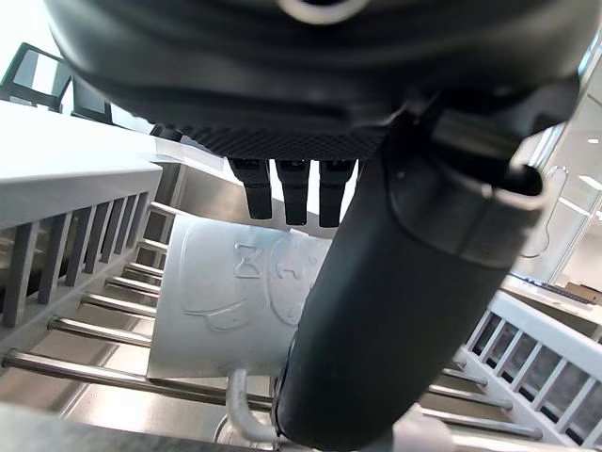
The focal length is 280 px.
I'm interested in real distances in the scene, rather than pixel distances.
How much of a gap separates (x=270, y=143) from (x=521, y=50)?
0.174 feet

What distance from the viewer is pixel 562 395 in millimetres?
199

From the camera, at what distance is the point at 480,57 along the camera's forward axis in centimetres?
4.0

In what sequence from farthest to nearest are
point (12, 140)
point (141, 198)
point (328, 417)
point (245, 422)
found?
point (141, 198) → point (12, 140) → point (245, 422) → point (328, 417)

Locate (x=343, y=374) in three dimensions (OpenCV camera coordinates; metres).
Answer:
(0.007, 0.030, 0.062)

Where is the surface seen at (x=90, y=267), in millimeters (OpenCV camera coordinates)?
(-145, 18, 182)

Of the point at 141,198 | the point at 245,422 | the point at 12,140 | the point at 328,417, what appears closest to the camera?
the point at 328,417

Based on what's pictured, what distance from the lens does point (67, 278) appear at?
167 millimetres

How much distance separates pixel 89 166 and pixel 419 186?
0.161 meters

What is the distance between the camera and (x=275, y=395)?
0.303ft

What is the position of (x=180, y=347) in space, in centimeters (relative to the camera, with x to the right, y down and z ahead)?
(-5.3, 4.2, 11.0)

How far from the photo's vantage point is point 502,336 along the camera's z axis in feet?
0.840

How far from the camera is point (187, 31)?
3.9cm

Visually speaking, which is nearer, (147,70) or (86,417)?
(147,70)

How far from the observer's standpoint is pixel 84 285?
0.582 feet

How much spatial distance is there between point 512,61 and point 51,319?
0.713ft

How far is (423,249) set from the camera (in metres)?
0.047

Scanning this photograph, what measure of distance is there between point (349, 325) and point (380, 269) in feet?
0.048

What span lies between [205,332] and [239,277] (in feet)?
0.080

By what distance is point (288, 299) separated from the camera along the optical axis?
11.5 cm

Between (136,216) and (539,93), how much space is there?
23.4cm

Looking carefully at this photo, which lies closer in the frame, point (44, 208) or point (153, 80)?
point (153, 80)
